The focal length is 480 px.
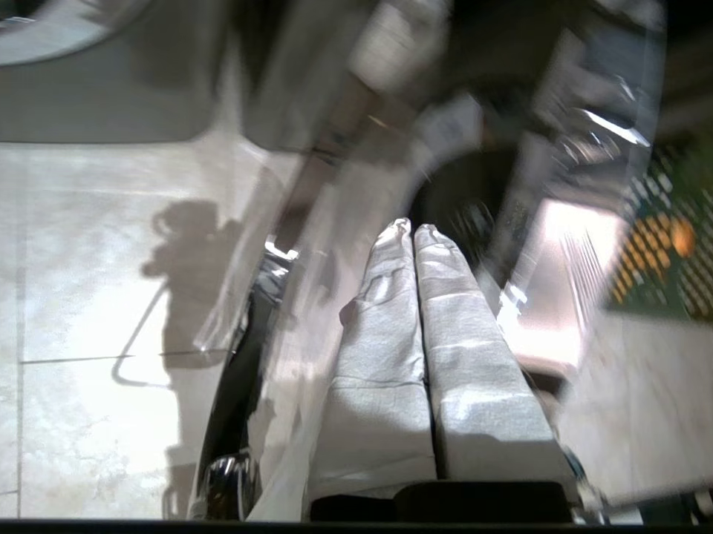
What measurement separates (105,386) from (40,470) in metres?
0.16

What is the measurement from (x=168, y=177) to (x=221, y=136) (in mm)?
128

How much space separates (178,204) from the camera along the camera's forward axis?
2.960 feet

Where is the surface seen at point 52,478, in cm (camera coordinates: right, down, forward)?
(-50.0, 34.8, 80.0)

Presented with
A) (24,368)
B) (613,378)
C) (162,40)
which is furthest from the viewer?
(613,378)

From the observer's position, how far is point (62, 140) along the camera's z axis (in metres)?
0.75

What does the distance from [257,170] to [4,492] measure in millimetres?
686

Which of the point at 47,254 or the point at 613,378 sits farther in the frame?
the point at 613,378

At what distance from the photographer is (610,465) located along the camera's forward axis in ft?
3.89

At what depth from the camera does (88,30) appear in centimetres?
48.1

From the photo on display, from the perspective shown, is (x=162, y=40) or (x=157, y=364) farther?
(x=157, y=364)

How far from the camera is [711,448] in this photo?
4.315 ft

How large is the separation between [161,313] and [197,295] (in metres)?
0.07

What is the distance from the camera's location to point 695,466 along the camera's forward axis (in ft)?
4.23

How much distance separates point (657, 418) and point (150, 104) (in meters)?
1.38

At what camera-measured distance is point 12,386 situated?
31.23 inches

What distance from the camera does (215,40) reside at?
1.893 feet

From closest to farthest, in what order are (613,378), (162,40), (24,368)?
1. (162,40)
2. (24,368)
3. (613,378)

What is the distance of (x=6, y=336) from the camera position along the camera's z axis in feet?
2.61

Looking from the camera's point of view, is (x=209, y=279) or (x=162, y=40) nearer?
(x=162, y=40)

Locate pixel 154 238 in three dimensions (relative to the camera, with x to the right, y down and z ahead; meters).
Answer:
(-0.367, -0.052, 0.884)

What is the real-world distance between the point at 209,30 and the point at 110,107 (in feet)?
0.71

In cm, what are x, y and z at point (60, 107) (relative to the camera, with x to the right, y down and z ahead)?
(-38.7, -20.8, 64.1)
